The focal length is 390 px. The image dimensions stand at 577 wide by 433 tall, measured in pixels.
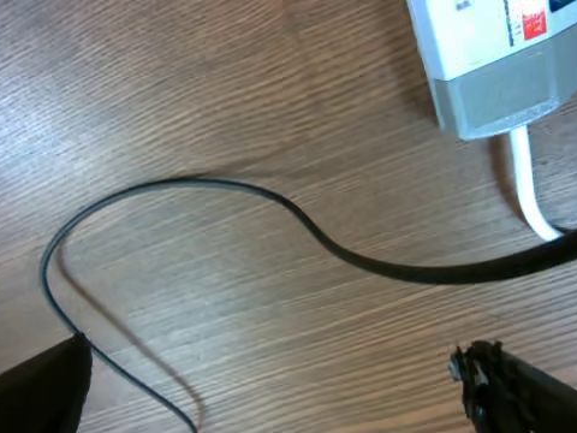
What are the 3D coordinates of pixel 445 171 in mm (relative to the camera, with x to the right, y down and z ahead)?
(83, -24, 209)

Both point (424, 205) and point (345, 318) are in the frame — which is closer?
point (424, 205)

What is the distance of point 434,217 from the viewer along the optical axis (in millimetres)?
221

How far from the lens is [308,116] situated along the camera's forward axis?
19.5cm

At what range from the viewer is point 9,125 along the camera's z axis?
0.194 metres

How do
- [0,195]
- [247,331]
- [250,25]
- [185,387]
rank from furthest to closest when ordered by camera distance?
[185,387] → [247,331] → [0,195] → [250,25]

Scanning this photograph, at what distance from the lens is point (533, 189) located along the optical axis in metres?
0.208

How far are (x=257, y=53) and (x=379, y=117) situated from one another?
67 millimetres

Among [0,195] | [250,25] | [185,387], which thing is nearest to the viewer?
[250,25]

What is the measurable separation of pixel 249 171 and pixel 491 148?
126 mm

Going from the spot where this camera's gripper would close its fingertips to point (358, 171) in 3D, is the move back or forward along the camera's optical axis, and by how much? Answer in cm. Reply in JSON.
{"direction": "forward", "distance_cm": 11.3}

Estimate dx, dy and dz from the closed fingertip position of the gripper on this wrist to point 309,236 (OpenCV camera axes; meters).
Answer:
(0.015, -0.023, 0.131)

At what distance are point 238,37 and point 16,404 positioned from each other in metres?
0.162

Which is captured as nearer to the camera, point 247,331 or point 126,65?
point 126,65

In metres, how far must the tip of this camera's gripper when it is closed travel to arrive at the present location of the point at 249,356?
0.184

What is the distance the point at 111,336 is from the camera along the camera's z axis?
257 mm

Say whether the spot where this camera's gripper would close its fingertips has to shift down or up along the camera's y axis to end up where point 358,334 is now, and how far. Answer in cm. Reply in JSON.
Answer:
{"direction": "down", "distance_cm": 4.4}

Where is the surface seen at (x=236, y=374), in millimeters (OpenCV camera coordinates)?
(-37, 112, 274)

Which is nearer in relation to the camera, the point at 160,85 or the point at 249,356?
the point at 160,85

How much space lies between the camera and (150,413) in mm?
291

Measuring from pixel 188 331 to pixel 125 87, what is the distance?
156mm

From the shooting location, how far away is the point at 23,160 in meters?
0.202

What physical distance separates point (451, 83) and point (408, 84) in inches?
1.04

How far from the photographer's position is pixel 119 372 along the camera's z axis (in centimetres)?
27.2

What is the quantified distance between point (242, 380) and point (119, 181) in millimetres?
163

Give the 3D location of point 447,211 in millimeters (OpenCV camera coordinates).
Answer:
(89, -3, 220)

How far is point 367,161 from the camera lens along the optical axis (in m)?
0.206
